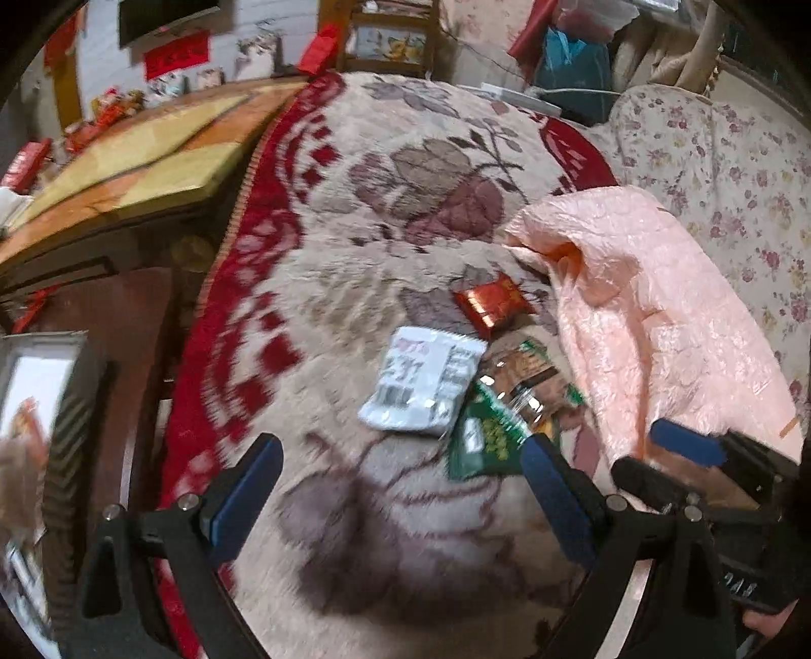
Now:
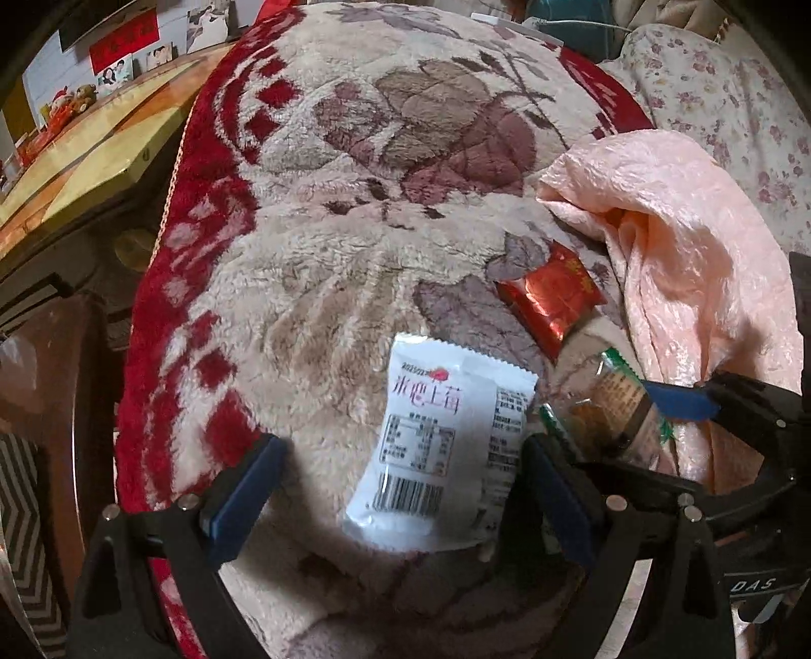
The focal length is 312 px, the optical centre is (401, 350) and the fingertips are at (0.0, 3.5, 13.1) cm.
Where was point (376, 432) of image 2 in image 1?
[368, 361]
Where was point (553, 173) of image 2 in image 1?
[514, 225]
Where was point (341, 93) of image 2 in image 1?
[368, 161]
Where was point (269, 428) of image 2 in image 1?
[303, 352]
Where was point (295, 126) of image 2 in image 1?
[335, 181]
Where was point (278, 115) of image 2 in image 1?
[323, 171]
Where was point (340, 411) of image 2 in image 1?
[346, 348]
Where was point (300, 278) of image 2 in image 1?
[331, 278]
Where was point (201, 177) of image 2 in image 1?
[265, 206]
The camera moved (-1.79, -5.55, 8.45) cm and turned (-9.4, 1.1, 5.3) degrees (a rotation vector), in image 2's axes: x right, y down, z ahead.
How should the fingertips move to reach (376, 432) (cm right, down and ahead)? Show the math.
Match in image 1: (368, 361)
Lens distortion: small
Corrected for the turn = (368, 361) rotated by (9.4, -1.1, -5.3) degrees = (360, 313)
Parallax in y = 313 - 432 = -119 px
Pixels from centre = 313 - 350 = -37 px
Depth = (focal length * move down - pixels from centre * move ahead) / parallax = (312 * (-5.55) - (-37) * 8.45) / (-119) = (-1731.6 - (-312.65)) / (-119) = -1418.95 / (-119) = 11.9 cm
Right of the camera = (x - centre x) * depth / focal length = (376 - 401) * 11.9 / 312 = -1.0 cm
Down from the camera = (y - centre y) * depth / focal length = (432 - 350) * 11.9 / 312 = 3.1 cm
From the fingertips = (right, down, depth) - fingertips = (-1.0, 3.1, 11.9) - (0.0, 3.5, 13.1) = (-1.0, -0.4, -1.2) cm
Between the fingers? yes
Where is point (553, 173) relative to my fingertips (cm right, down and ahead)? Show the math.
Match in image 1: (514, 225)
Lens distortion: too large to triangulate
Depth: about 20.0 cm
Right of the camera: about 12.3 cm
Down from the camera: about -14.2 cm
From the fingertips = (right, down, depth) - fingertips = (12.3, -14.2, 20.0) - (0.0, 3.5, 13.1) = (12.3, -17.7, 6.9) cm
Between the fingers? no
